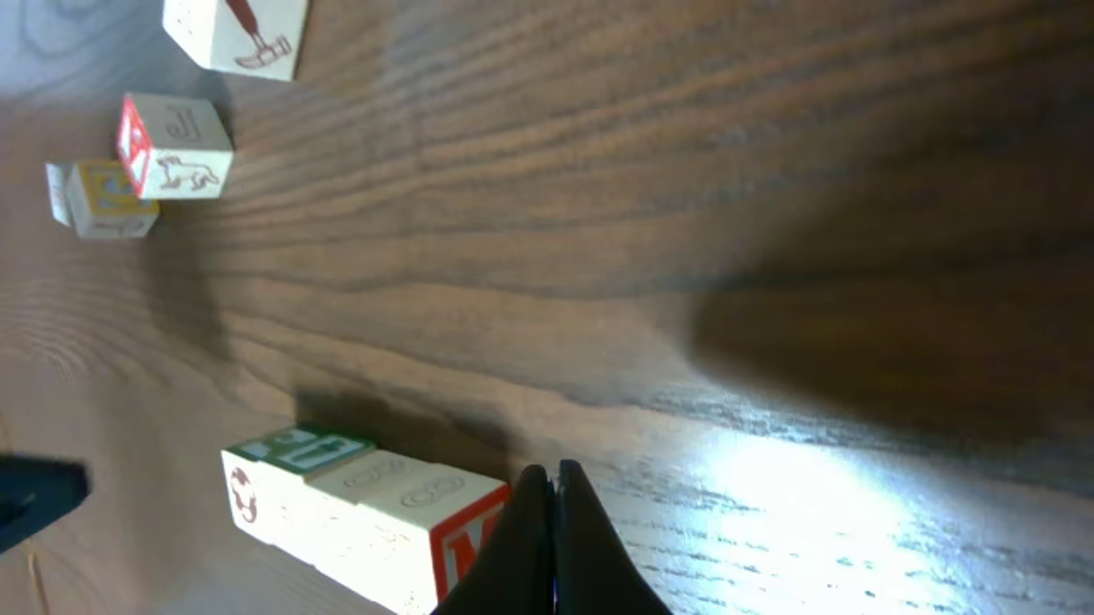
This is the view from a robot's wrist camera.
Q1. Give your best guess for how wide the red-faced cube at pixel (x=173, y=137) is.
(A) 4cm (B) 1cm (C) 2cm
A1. A

